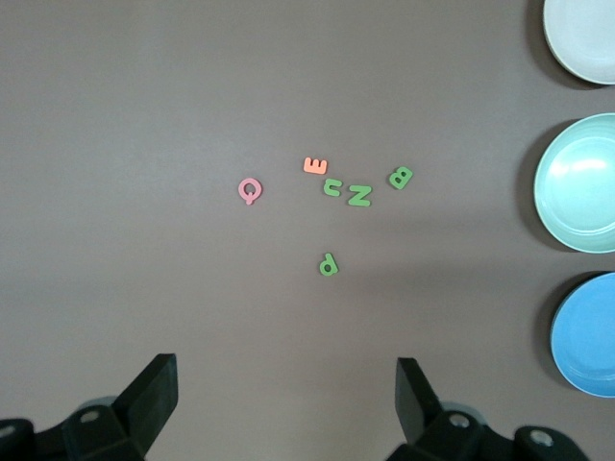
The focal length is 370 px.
Tell me the distance between pixel (396, 322) and pixel (37, 354).
A. 1000 millimetres B. 571 millimetres
B
What is the distance between pixel (93, 228) and pixel (109, 36), measured point to point?
A. 280 millimetres B. 432 millimetres C. 181 millimetres
A
How far away does pixel (155, 336) sit from the point where this was shot?
A. 584 millimetres B. 1105 millimetres
A
Give the depth of pixel (109, 36) relative to the camera.
A. 1073 millimetres B. 262 millimetres C. 130 millimetres D. 531 millimetres
D
Work out how far pixel (396, 322) is from the camera's viewpoint.
A. 580 millimetres B. 986 millimetres C. 201 millimetres D. 341 millimetres
A
Please compute the straight-line distance between pixel (65, 265) and pixel (155, 336).
A. 175 millimetres B. 266 millimetres
A
